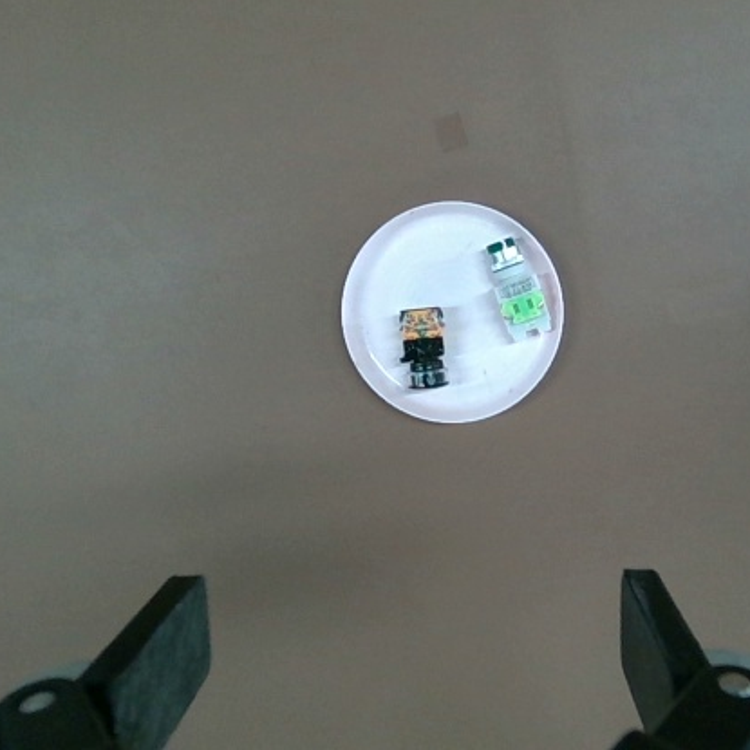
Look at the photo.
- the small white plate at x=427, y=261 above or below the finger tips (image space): Above.
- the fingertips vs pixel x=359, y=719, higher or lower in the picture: Higher.
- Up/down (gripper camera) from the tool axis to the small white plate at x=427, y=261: Up.
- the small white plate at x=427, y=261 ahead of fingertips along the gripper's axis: 43.7 centimeters.
